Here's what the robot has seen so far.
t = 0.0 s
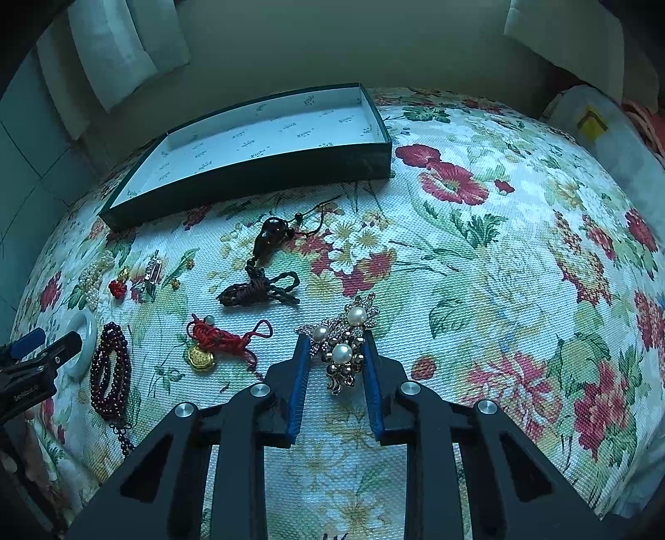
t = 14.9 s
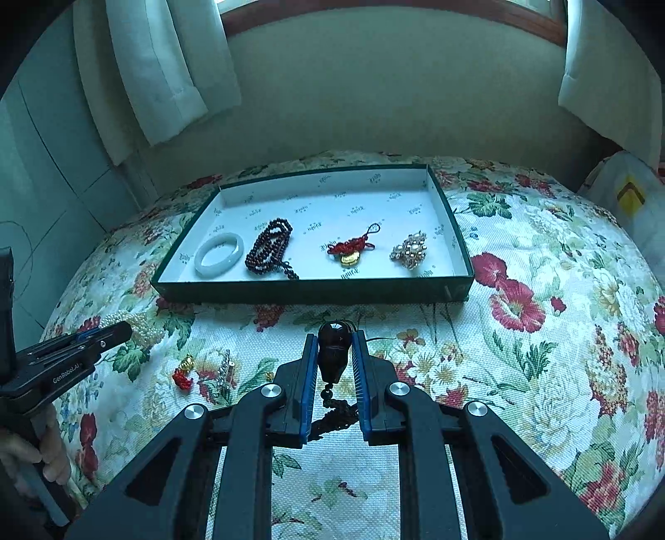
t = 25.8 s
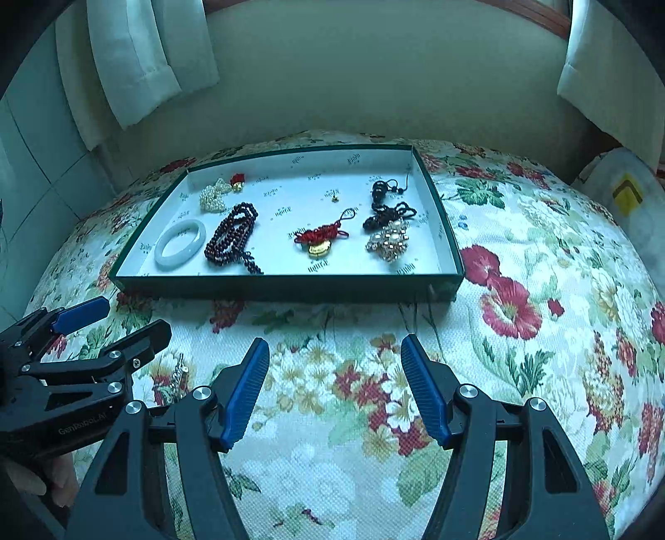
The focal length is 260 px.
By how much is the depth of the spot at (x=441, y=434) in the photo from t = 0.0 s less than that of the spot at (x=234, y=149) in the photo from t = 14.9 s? 19.3 inches
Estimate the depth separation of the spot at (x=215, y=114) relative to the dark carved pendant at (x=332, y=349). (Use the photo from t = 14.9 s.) 11.8 inches
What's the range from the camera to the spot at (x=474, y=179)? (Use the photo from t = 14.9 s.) 15.1 inches
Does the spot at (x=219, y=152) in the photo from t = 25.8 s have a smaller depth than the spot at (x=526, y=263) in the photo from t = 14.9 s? no
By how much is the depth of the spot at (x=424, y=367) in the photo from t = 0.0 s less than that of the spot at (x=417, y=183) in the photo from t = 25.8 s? 6.1 inches
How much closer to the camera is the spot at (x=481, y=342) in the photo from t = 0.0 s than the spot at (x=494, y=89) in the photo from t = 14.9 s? 9.5 inches
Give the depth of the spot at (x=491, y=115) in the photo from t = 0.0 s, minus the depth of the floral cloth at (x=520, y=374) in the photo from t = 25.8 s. 5.8 inches
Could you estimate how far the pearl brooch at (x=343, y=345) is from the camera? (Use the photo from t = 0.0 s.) 4.6 inches
